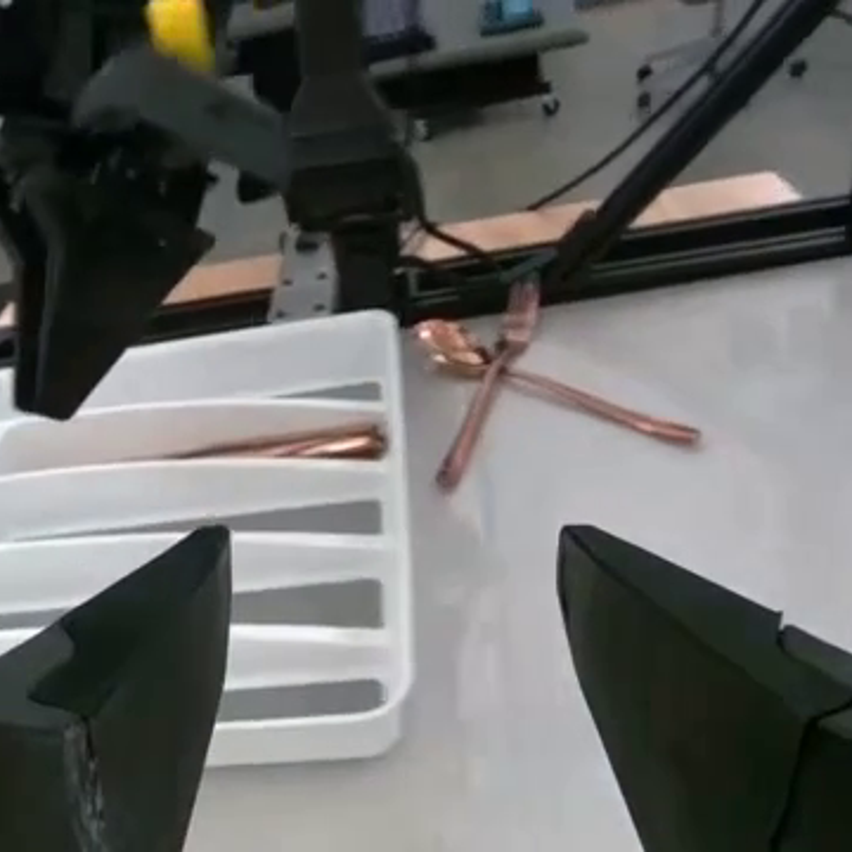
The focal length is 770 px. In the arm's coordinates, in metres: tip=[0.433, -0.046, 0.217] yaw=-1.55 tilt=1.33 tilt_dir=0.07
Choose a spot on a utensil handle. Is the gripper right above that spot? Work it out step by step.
Utensil handle: at (663, 429)
Where the gripper would land: below the image
Error right in the image ≈ 0.137 m
Error up in the image ≈ 0.281 m
Image right, in the arm's axes = (cos(yaw), sin(yaw)) = (cos(-1.55), sin(-1.55)) = (0.021, -1.000)
Image up, in the arm's axes = (-sin(yaw), cos(yaw)) = (1.000, 0.021)
Move = error right × image right + error up × image up = 0.137 × (0.021, -1.000) + 0.281 × (1.000, 0.021) = (0.284, -0.131) m
Goal = tip + move = (0.433, -0.046) + (0.284, -0.131) = (0.717, -0.177) m
Distance to move = √(0.284² + (-0.131)²) = 0.313 m
Lined up (within 0.02 m)? 0.313 ≥ 0.02, so no
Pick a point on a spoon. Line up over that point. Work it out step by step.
Spoon: at (457, 353)
Where the gripper would land: below the image
Error right in the image ≈ 0.034 m
Error up in the image ≈ 0.382 m
Image right, in the arm's axes = (cos(yaw), sin(yaw)) = (cos(-1.55), sin(-1.55)) = (0.021, -1.000)
Image up, in the arm's axes = (-sin(yaw), cos(yaw)) = (1.000, 0.021)
Move = error right × image right + error up × image up = 0.034 × (0.021, -1.000) + 0.382 × (1.000, 0.021) = (0.383, -0.026) m
Goal = tip + move = (0.433, -0.046) + (0.383, -0.026) = (0.816, -0.072) m
Distance to move = √(0.383² + (-0.026)²) = 0.384 m
Lined up before the move (within 0.02 m)? 0.384 ≥ 0.02, so no
